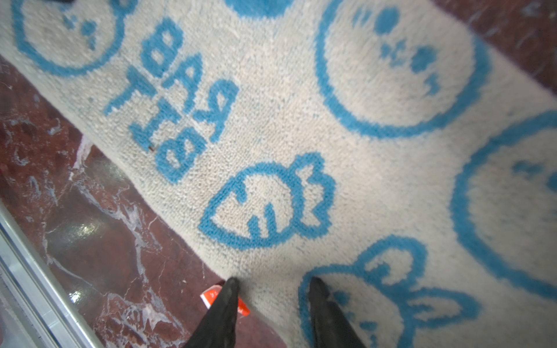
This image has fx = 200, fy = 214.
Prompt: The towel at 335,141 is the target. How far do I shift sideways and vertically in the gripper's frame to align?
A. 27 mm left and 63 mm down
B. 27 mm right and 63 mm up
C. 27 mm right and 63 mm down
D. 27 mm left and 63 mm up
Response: B.

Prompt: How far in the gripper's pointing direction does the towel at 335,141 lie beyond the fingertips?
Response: 16 mm

